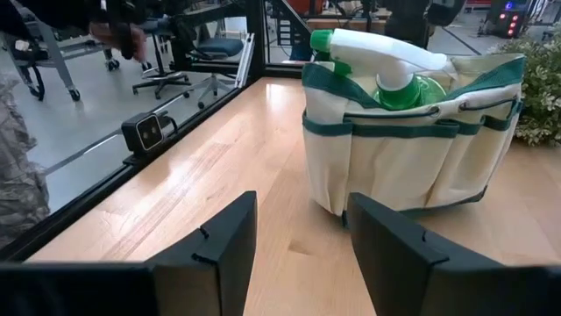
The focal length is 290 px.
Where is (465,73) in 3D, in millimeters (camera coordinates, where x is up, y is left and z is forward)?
(83, -186, 280)

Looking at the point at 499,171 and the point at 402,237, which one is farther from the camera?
the point at 499,171

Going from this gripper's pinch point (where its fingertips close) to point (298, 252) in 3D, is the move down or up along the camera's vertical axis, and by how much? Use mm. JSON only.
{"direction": "down", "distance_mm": 69}

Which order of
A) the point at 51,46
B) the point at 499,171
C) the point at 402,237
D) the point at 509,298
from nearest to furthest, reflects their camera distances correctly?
the point at 509,298, the point at 402,237, the point at 499,171, the point at 51,46

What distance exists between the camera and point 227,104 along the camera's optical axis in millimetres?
594

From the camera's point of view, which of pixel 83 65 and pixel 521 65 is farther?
pixel 83 65

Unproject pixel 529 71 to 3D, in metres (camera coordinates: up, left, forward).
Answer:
(0.113, -0.332, 0.373)

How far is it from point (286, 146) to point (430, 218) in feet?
0.716

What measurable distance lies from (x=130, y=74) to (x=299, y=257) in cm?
436.4

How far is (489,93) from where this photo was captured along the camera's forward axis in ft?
0.747

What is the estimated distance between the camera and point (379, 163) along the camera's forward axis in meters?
0.237

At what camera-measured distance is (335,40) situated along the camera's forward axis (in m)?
0.205

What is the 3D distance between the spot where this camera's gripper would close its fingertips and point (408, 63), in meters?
0.145

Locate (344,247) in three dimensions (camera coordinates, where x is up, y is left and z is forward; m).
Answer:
(-0.085, -0.062, 0.266)

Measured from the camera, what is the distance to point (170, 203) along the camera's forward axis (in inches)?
12.77

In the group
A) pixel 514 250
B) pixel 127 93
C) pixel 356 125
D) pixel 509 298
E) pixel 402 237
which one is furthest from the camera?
pixel 127 93

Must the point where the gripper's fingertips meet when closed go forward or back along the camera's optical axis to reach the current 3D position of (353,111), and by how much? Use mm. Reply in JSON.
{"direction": "forward", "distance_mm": 116}

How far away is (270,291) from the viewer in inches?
9.01

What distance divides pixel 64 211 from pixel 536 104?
0.588 metres

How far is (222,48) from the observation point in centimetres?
249.2

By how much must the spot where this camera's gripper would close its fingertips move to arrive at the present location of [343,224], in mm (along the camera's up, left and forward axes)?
(-50, -54, 179)

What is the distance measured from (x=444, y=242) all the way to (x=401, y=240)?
0.033 feet

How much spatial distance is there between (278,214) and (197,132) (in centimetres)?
24.5

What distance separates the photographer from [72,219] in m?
0.302

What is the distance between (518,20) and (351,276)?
5.914 metres

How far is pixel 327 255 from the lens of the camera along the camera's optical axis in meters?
0.258
